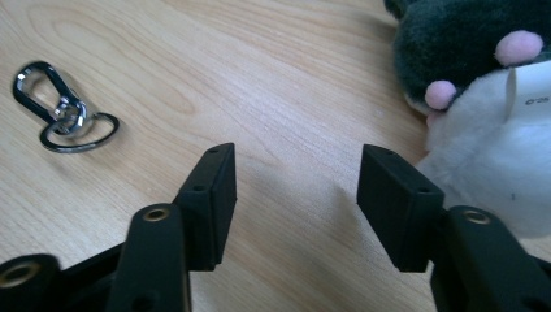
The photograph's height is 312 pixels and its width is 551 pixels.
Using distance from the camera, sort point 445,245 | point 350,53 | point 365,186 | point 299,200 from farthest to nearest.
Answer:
point 350,53
point 299,200
point 365,186
point 445,245

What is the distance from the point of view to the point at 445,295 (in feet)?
0.207

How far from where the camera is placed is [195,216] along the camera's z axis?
2.71 inches

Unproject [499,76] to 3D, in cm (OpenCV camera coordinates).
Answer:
(6.8, -2.4, 8.5)

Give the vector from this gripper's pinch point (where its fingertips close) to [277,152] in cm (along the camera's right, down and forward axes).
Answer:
(-0.8, -0.8, 1.2)

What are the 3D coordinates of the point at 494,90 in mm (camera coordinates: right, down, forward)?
(64, -19, 82)

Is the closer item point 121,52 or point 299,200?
point 299,200

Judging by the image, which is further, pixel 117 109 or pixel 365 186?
pixel 117 109

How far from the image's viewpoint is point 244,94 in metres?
0.137

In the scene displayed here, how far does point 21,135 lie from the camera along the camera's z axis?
0.424 feet

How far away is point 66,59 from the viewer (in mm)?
147

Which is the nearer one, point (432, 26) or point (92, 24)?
point (432, 26)

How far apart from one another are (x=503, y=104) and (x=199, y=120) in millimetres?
112

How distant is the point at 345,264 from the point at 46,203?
0.406ft

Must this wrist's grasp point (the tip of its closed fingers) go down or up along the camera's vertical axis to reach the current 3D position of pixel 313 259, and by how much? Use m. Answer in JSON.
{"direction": "down", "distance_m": 0.033}

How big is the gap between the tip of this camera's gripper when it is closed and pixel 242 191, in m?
0.025

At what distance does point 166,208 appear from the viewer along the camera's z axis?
6.7 centimetres

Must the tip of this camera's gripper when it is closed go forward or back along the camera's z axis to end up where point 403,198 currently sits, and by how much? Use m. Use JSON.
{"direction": "back", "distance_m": 0.041}

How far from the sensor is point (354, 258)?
10.7 cm

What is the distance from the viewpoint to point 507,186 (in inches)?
2.94

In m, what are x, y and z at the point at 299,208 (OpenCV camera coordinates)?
(0.010, 0.021, 0.115)

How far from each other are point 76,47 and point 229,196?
132 millimetres

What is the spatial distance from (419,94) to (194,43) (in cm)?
11.2

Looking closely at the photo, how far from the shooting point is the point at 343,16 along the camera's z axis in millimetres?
156

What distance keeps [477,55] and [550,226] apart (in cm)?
5.6

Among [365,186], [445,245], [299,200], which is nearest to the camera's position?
[445,245]
